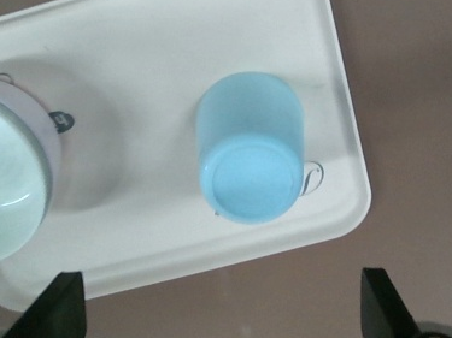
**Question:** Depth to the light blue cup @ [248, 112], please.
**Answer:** 26.9 cm

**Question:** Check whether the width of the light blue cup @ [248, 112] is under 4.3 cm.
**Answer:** nope

